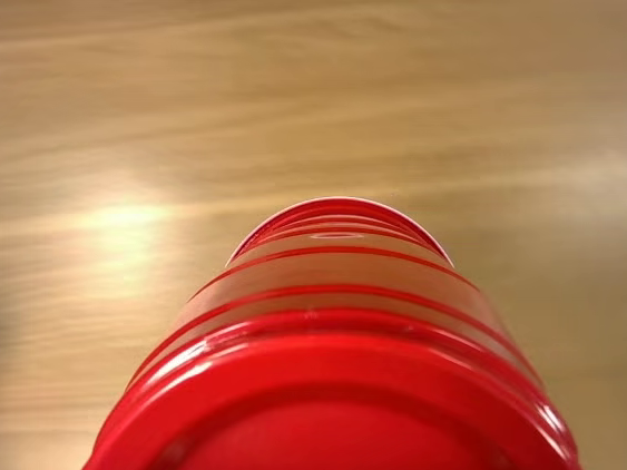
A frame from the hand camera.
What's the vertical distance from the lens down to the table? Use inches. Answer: 12.3 inches
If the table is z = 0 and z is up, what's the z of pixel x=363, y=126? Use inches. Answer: 0.0 inches
